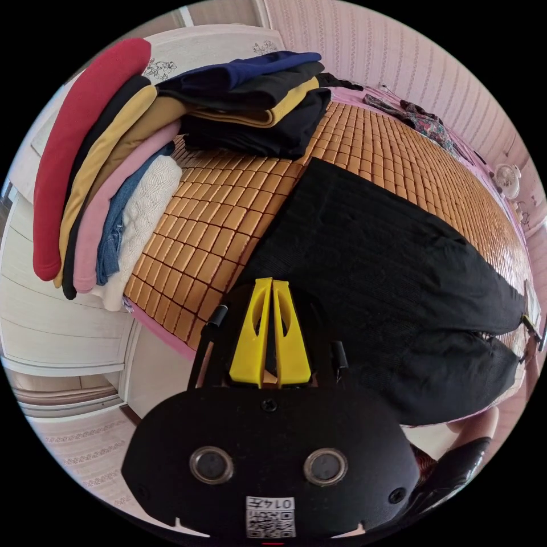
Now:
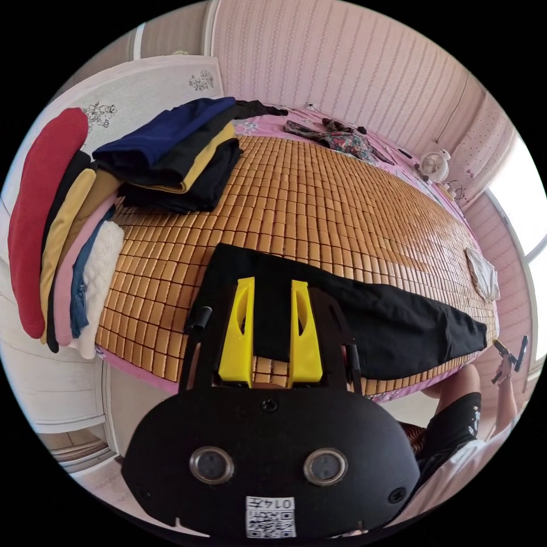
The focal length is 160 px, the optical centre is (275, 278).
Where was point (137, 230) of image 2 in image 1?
[198, 172]
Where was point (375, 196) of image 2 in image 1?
[464, 191]
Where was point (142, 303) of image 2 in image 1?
[191, 254]
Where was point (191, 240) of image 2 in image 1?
[268, 186]
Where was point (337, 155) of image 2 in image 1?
[422, 138]
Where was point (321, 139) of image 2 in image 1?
[405, 118]
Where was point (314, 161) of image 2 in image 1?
[403, 137]
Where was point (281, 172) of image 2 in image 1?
[372, 138]
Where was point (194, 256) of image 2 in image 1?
[271, 204]
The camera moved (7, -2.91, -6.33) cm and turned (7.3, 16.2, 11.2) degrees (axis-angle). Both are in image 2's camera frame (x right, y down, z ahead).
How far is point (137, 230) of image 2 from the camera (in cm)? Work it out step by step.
Match in image 1: (198, 172)
Lens distortion: too large to triangulate
Depth by eye ≈ 29.5 cm
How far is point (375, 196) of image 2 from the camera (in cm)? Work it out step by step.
Match in image 1: (464, 191)
Lens distortion: too large to triangulate
Depth by eye ≈ 46.2 cm
